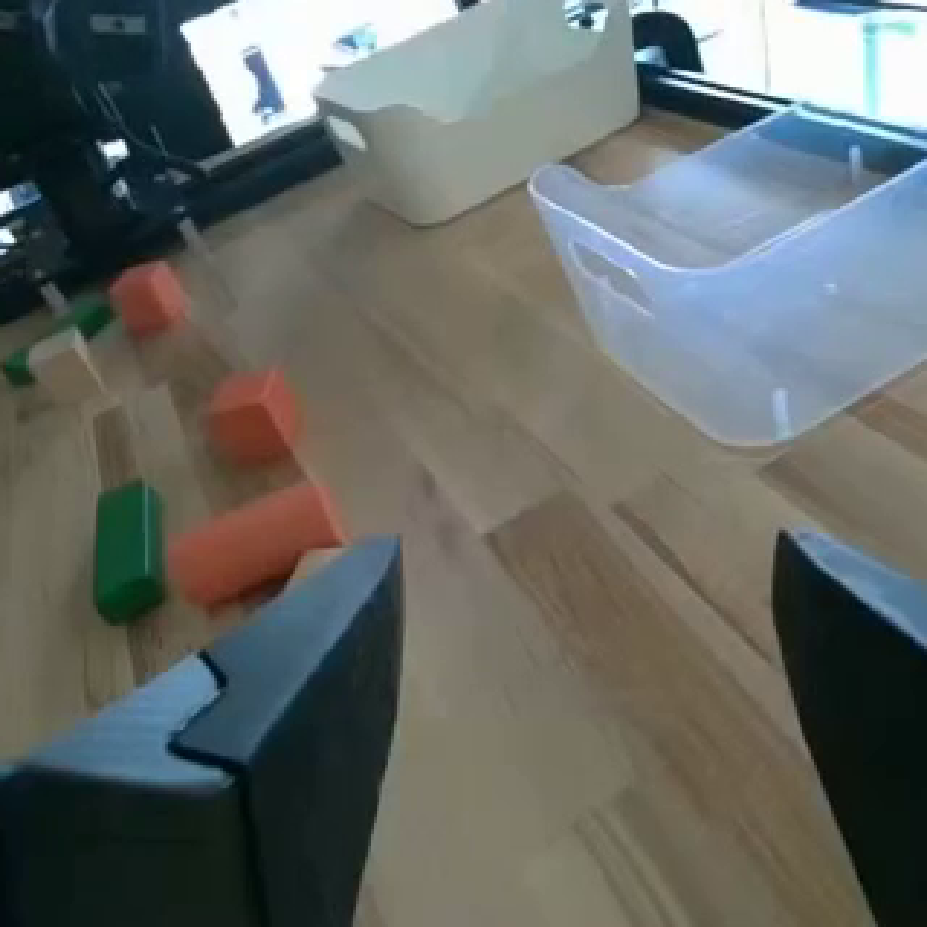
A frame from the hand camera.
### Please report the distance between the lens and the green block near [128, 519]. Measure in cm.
About 39.4 centimeters

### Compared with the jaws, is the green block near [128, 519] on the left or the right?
Left

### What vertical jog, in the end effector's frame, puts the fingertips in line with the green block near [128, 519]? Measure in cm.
Down by 12.7 centimeters

